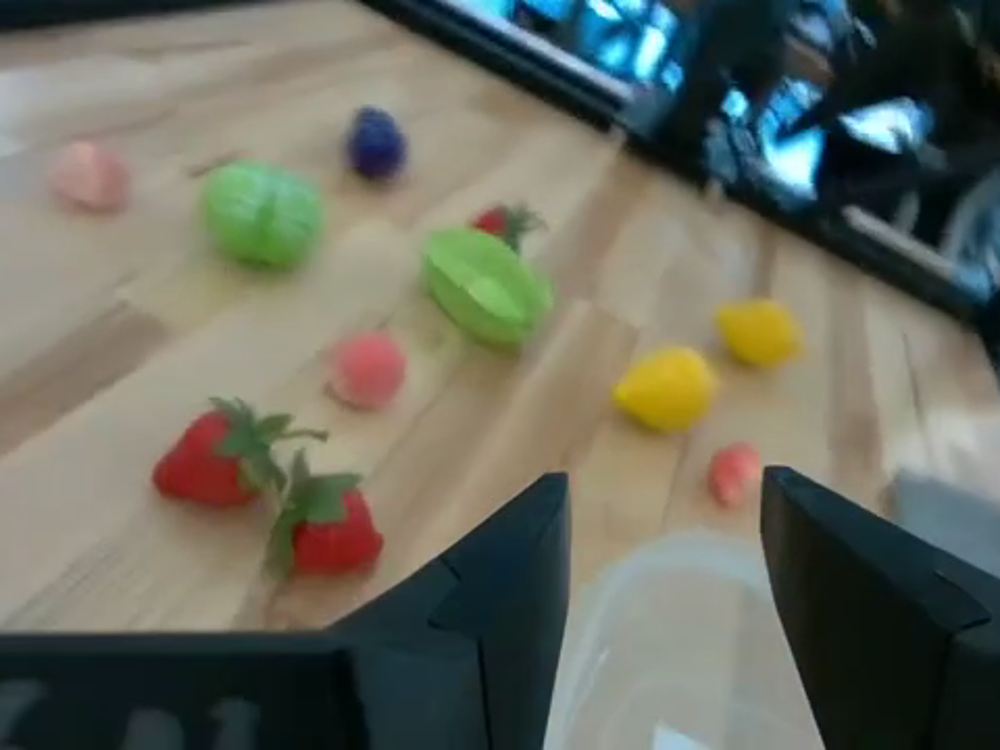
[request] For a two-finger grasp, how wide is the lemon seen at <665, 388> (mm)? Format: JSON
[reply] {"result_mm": 45}
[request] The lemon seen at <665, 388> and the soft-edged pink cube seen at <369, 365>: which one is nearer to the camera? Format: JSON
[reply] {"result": "soft-edged pink cube"}
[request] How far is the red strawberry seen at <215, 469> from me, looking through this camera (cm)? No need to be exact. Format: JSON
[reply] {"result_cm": 22}
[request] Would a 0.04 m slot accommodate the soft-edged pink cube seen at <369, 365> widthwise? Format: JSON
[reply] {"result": true}
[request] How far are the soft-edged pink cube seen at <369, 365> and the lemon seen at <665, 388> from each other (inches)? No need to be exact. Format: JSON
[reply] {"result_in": 6}
